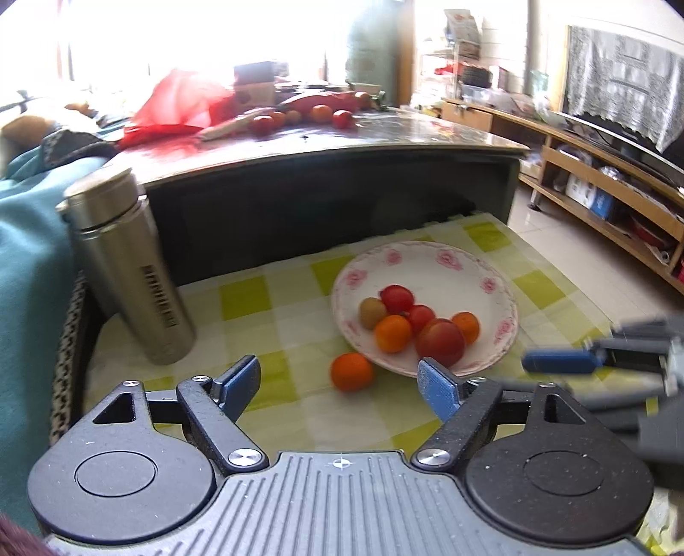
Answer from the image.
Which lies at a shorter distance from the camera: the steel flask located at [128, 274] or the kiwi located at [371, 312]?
I'd say the steel flask.

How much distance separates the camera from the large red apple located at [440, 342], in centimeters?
The camera is 24.8 centimeters from the large red apple located at [440, 342].

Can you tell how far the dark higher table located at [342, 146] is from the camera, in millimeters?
Looks like 324 millimeters.

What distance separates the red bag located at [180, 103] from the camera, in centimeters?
46.5 centimeters.

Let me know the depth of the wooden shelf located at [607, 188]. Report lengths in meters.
About 0.836 meters.

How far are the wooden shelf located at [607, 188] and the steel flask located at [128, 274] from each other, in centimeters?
About 136.6 centimeters apart.

